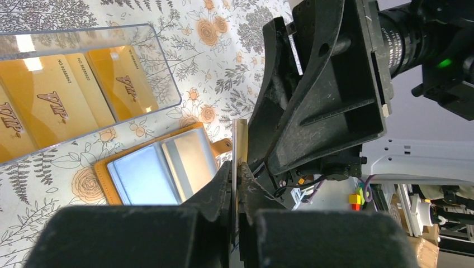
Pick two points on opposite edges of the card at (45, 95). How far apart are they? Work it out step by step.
Real size ≈ 8.2 cm
Edge pixels: (28, 58), (66, 139)
Size in the image = √((66 - 28)² + (139 - 58)²) = 89 px
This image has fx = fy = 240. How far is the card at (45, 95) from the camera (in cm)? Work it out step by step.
Distance = focal length · real size / size in the image = 240 · 8.2 / 89 = 22.1 cm
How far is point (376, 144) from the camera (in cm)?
41.8
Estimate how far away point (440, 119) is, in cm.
60.3
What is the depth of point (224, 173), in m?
0.120
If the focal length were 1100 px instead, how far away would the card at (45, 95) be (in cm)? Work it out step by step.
Distance = focal length · real size / size in the image = 1100 · 8.2 / 89 = 101.3 cm
